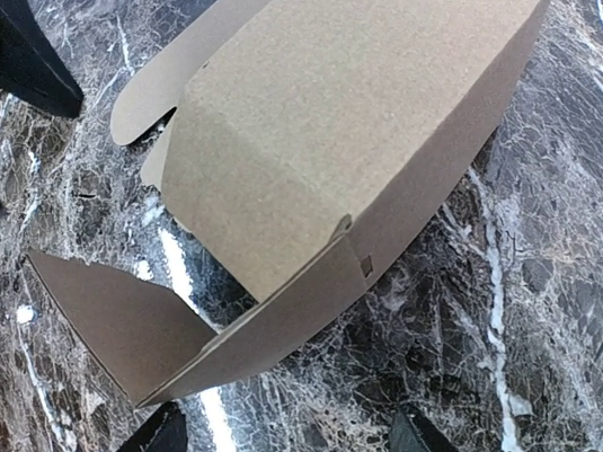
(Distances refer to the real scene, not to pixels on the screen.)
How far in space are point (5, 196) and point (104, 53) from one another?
150mm

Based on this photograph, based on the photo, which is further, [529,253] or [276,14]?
[529,253]

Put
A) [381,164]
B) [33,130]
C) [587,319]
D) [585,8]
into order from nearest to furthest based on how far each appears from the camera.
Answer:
1. [381,164]
2. [587,319]
3. [585,8]
4. [33,130]

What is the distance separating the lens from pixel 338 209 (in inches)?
3.04

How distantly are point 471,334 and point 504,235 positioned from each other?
4.8 centimetres

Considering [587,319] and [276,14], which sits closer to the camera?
[276,14]

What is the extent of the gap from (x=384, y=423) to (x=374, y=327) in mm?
43

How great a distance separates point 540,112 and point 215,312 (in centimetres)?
20.0

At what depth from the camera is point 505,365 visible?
145mm

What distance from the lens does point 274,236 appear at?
90mm

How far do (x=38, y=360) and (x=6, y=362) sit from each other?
4.2 cm

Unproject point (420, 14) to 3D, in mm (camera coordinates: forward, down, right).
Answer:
(84, -53, 30)

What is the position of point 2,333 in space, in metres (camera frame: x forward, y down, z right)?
(0.218, 0.079, -0.220)

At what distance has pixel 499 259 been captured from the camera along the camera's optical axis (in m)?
0.16

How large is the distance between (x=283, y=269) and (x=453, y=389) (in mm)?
108

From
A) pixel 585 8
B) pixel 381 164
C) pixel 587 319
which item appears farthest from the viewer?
pixel 585 8

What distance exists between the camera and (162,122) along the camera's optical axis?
23.3 centimetres

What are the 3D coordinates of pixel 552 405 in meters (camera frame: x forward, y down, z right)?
(0.133, 0.078, 0.111)

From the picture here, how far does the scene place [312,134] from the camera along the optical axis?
3.22 inches

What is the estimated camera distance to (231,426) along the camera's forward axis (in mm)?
165

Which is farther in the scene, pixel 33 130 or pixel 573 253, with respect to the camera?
pixel 33 130

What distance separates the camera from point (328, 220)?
0.08m

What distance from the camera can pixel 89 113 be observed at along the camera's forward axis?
259 mm
